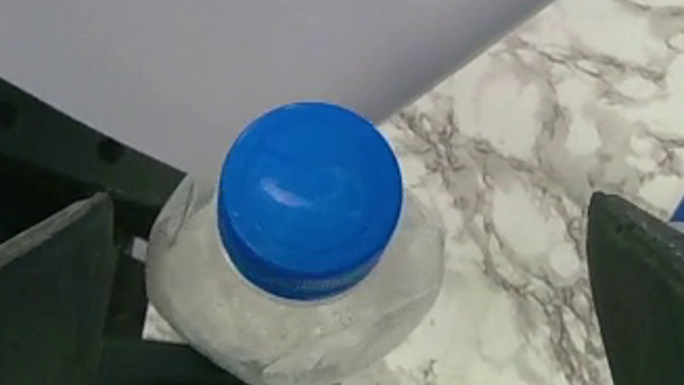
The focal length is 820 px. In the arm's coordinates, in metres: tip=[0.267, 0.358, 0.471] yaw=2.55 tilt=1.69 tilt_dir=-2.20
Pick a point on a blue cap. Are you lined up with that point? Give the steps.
Blue cap: pixel (310, 183)
Where the gripper would land if it went straight down: (346, 218)
Offset right in the image: about 0.002 m
Offset up in the image: about -0.011 m, ignoring height (the point only appears above the landing spot because of the viewpoint)
Image right, in the arm's axes = (cos(yaw), sin(yaw)) = (cos(2.55), sin(2.55)) = (-0.830, 0.558)
Image up, in the arm's axes = (-sin(yaw), cos(yaw)) = (-0.558, -0.830)
Move = offset right * image right + offset up * image up = 0.002 * (-0.830, 0.558) + (-0.011) * (-0.558, -0.830) = (0.004, 0.010) m
Goal = tip + move = (0.267, 0.358) + (0.004, 0.010) = (0.271, 0.368) m
Length of the move = sqrt(0.004^2 + 0.010^2) = 0.011 m
Lined up (within 0.02 m)? 0.011 < 0.02, so yes
